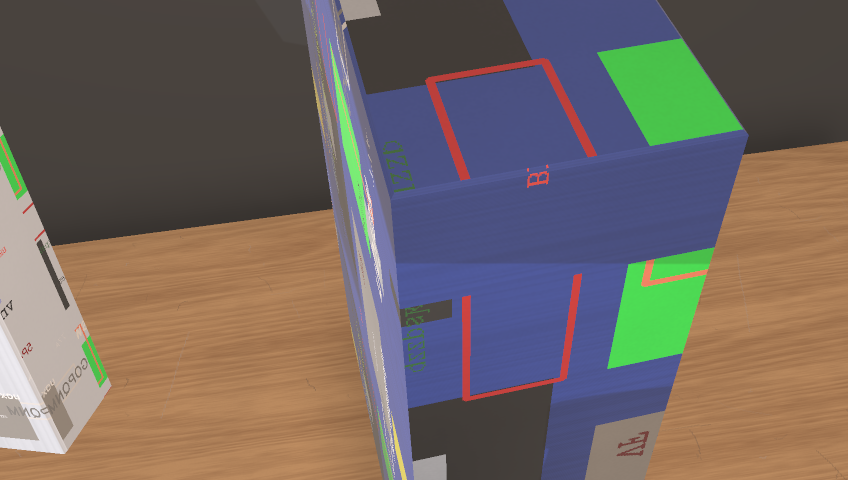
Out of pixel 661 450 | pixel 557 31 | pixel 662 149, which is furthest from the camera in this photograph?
pixel 661 450

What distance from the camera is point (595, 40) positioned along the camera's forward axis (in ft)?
0.554

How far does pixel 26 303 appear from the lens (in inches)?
9.06

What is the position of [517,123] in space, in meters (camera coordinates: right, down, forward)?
(0.015, -0.019, 0.155)

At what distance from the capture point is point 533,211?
154 mm

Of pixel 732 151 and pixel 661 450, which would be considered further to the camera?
pixel 661 450

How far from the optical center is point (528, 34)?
17.1 cm

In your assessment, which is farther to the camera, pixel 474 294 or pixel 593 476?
pixel 593 476

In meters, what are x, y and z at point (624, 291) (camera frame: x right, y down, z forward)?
(0.038, 0.010, 0.177)

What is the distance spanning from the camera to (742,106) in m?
0.557

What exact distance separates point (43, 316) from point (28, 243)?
0.064ft

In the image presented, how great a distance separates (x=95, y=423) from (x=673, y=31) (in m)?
0.375

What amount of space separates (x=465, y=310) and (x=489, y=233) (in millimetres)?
20

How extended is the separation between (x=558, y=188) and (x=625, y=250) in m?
0.024

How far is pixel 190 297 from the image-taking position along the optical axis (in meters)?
0.508

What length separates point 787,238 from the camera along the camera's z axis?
0.522m

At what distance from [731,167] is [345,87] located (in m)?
0.081

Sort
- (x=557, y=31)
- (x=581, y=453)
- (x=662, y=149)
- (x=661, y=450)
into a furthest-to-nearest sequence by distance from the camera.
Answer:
(x=661, y=450) → (x=581, y=453) → (x=557, y=31) → (x=662, y=149)

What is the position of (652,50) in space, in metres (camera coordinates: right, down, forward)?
(0.040, -0.034, 0.166)

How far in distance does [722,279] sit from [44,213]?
0.379 meters

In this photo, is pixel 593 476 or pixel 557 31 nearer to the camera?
pixel 557 31

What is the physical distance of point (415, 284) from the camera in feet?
0.530

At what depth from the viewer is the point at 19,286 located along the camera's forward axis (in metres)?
0.227
